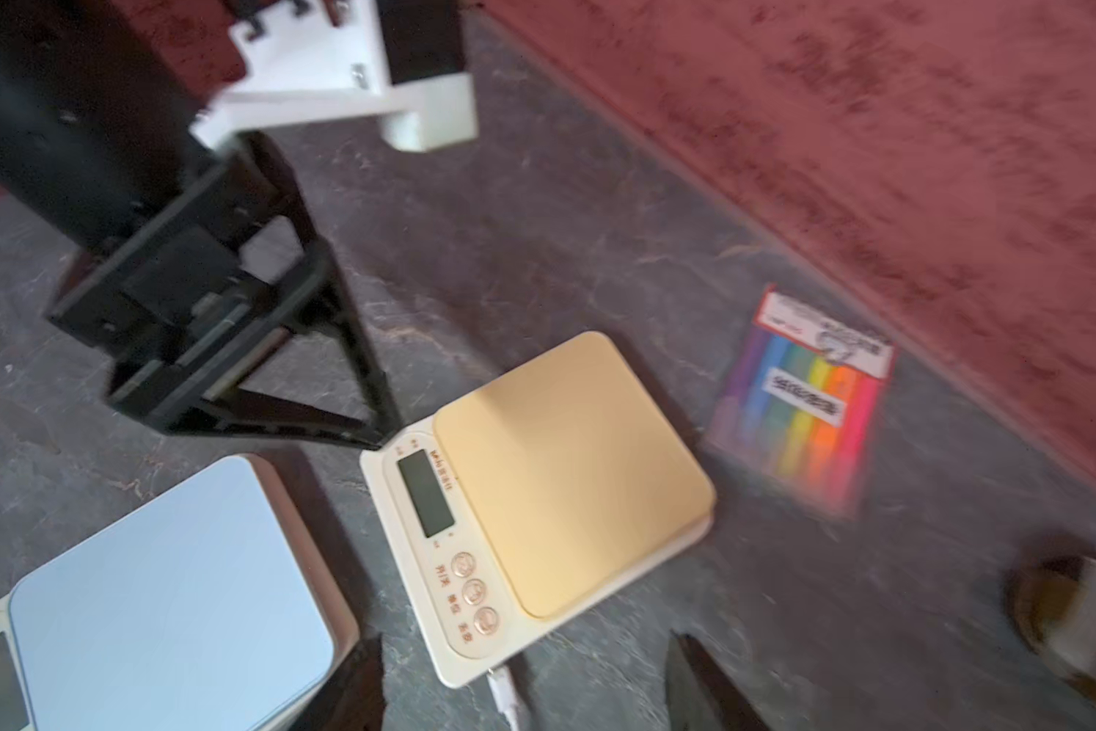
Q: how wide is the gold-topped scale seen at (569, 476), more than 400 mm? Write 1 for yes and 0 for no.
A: 0
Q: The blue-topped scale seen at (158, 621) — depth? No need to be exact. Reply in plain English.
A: Approximately 243 mm.
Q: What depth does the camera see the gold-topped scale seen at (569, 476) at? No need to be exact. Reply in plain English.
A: 282 mm.
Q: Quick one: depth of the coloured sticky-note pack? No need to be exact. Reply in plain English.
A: 321 mm.
